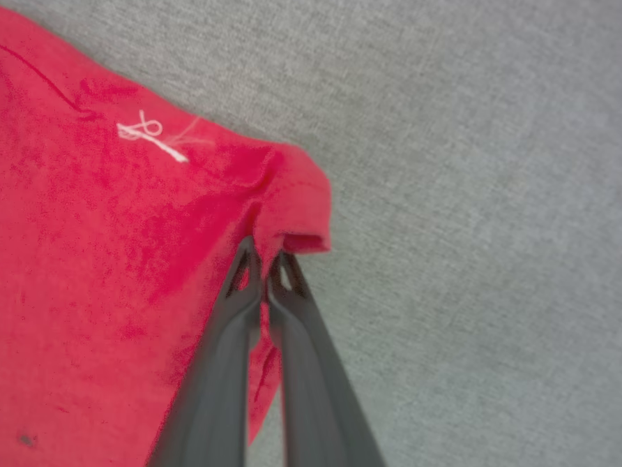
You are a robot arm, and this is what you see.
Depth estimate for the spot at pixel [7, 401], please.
4.6 inches
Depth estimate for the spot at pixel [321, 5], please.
4.5 inches
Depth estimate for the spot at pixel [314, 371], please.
2.6 inches
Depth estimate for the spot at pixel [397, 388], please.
5.7 inches
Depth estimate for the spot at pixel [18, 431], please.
4.7 inches
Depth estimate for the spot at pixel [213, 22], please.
4.2 inches
